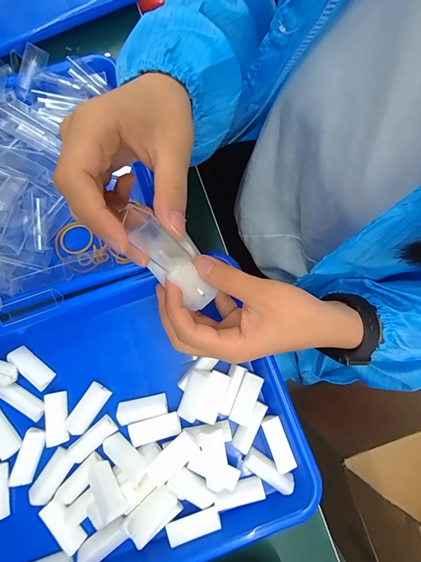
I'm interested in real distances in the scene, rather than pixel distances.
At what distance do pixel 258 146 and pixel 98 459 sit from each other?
1.116 feet

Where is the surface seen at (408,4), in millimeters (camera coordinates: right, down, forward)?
(106, -149, 173)

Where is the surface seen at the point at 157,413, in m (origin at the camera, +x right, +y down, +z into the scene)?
(-0.049, 0.123, 0.300)

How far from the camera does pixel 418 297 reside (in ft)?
0.88

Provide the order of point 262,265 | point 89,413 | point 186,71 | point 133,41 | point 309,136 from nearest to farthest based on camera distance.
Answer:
point 186,71, point 133,41, point 309,136, point 89,413, point 262,265

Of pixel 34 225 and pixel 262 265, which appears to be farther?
pixel 262 265

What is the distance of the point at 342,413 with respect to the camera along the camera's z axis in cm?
63.2

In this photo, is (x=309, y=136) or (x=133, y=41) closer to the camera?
(x=133, y=41)

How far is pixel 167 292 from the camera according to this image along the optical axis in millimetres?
224

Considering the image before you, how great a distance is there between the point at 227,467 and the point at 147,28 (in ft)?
1.18

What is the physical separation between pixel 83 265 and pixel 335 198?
0.820 ft

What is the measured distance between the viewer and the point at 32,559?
11.29 inches

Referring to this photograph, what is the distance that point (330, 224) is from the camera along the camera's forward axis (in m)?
0.29

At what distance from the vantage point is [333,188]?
0.26 m

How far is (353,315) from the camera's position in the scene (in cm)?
25.7

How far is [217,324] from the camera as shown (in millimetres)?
274

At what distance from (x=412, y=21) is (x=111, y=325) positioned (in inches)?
12.57

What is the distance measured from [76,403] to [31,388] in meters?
0.05

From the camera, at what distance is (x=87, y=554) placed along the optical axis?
277mm

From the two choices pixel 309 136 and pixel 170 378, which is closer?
pixel 309 136

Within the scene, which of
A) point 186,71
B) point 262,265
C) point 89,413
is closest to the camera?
point 186,71

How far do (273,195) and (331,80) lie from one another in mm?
150

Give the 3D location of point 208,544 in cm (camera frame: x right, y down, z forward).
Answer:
(-0.2, 22.3, 27.2)
